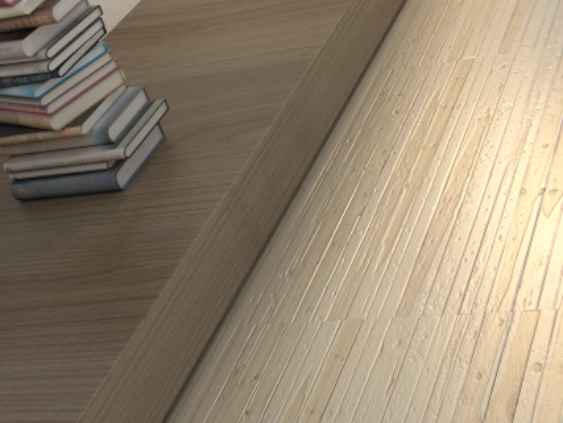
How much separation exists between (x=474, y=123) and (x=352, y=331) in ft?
2.08

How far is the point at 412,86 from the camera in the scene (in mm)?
2573

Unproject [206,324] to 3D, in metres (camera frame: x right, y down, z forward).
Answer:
(-0.12, 0.19, 1.99)

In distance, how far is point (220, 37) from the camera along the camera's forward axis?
274 cm

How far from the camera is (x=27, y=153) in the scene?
2314 millimetres

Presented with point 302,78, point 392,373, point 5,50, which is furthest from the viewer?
point 302,78

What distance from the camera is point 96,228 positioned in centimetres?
214

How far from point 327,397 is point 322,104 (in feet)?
2.80

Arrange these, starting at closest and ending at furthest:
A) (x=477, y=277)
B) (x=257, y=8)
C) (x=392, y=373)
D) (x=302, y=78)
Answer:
(x=392, y=373) < (x=477, y=277) < (x=302, y=78) < (x=257, y=8)

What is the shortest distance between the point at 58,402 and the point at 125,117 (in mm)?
702

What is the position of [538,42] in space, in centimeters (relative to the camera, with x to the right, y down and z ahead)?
(57, -37, 255)

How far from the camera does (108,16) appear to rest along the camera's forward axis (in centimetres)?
304

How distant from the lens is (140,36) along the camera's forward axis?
9.63 ft

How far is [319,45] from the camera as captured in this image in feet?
8.24

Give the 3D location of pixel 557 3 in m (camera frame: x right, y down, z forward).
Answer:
(0.65, -0.49, 2.68)

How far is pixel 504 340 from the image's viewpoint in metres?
1.76

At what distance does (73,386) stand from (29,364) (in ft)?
0.41

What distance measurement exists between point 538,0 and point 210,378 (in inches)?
52.4

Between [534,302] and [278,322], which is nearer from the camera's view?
[534,302]

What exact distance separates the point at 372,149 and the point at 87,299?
725 millimetres

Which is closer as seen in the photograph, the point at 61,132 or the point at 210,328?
the point at 210,328

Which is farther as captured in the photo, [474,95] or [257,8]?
[257,8]

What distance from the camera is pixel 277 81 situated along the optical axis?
242 centimetres
